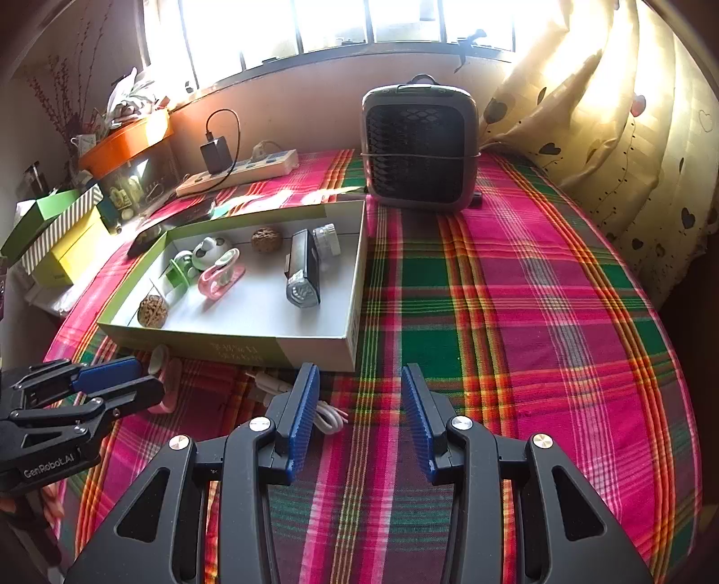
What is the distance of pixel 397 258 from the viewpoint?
8.97 inches

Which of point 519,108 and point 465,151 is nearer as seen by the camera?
point 465,151

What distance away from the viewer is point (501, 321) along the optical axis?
0.559 ft

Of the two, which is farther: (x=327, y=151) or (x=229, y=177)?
(x=327, y=151)

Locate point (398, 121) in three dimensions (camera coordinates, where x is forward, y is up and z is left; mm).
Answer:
(212, 165, -37)

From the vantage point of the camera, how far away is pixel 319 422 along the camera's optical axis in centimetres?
13.8

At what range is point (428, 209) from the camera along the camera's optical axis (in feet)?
0.87

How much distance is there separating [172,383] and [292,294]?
0.11 meters

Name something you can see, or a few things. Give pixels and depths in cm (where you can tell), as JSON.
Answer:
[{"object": "grey heater", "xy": [419, 148], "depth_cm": 22.3}, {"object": "curtain", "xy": [606, 135]}]

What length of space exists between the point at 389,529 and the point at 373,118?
0.30 m

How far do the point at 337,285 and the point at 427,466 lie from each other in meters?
0.16

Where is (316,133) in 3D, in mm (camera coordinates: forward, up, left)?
(492, 346, 85)

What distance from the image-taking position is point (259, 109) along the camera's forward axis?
46.4cm

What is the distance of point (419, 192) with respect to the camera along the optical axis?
253 mm

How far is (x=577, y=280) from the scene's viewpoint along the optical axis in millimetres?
186

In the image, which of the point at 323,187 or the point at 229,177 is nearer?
the point at 323,187

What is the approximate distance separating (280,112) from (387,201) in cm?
39.7

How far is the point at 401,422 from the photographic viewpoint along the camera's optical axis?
0.14 m
